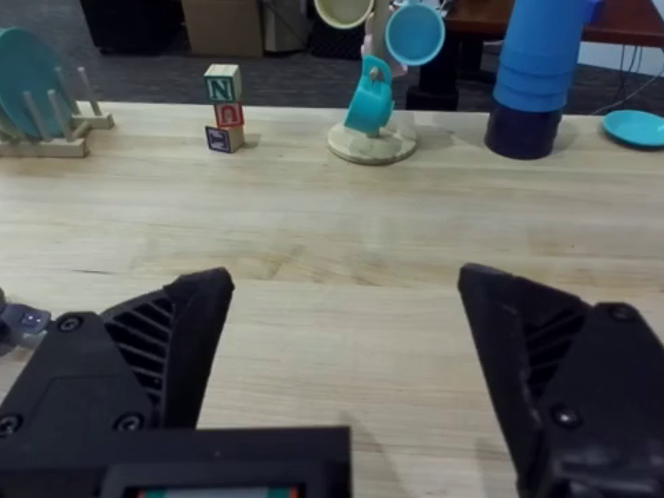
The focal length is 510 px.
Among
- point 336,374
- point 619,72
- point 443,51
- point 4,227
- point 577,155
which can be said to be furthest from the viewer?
point 619,72

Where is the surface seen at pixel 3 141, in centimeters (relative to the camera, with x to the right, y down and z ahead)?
(-35.7, -11.7, 55.6)

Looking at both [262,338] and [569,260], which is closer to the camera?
[262,338]

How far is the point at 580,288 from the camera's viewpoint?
1.287ft

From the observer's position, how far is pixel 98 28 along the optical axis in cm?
307.5

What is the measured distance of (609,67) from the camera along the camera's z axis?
9.084 ft

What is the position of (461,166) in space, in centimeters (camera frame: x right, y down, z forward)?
(13.6, -8.7, 52.9)

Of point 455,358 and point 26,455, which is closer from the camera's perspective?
point 26,455

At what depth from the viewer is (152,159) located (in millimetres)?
553

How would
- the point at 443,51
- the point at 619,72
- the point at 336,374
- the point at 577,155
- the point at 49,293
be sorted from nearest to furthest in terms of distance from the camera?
the point at 336,374
the point at 49,293
the point at 577,155
the point at 443,51
the point at 619,72

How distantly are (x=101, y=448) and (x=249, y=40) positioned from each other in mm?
3293

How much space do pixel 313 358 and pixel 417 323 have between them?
81 mm

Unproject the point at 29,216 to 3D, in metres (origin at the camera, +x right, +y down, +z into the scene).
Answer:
(-0.283, -0.031, 0.479)

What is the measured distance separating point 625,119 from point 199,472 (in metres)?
0.644

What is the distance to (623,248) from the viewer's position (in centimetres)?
42.6

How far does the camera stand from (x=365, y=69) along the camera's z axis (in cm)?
48.5

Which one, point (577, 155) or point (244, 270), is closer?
point (244, 270)

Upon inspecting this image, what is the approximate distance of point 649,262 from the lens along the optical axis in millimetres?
414

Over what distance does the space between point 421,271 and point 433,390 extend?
0.112 meters

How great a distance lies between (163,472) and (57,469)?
0.023m

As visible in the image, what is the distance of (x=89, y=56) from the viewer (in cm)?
322.5

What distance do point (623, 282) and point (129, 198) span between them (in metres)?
0.447

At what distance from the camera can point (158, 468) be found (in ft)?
0.310
